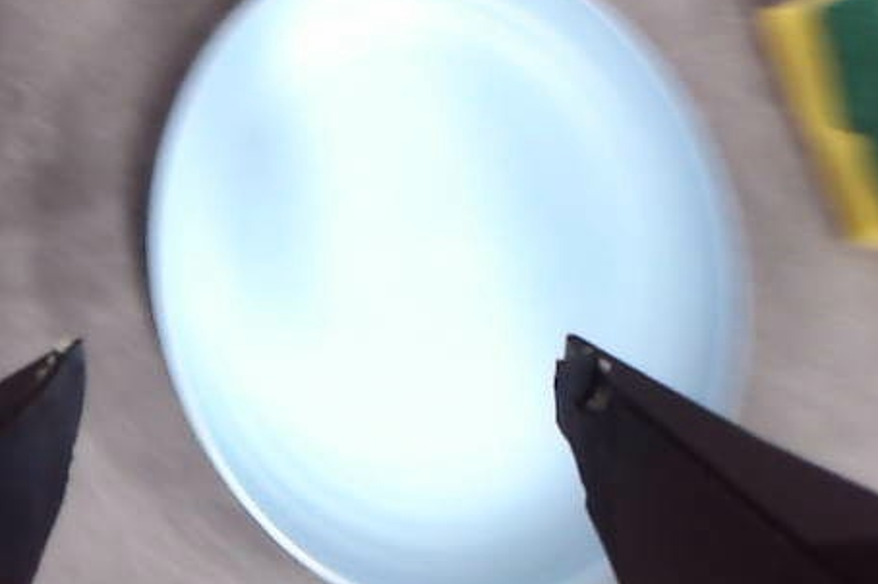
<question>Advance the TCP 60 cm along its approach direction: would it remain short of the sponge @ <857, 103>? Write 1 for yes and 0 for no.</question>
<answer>0</answer>
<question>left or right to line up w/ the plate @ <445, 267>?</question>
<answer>The answer is right.</answer>
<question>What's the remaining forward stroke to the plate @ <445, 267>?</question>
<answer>About 14.7 cm, forward only.</answer>
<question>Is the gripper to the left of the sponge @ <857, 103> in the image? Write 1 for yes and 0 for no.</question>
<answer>1</answer>
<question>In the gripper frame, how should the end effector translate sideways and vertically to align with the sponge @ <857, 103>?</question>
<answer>Move the gripper 21.9 cm right and 2.1 cm down.</answer>
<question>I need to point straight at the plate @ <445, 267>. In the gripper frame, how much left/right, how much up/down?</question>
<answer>Aligning the claw with the plate @ <445, 267> in the gripper's own frame takes 4.1 cm right and 5.3 cm down.</answer>
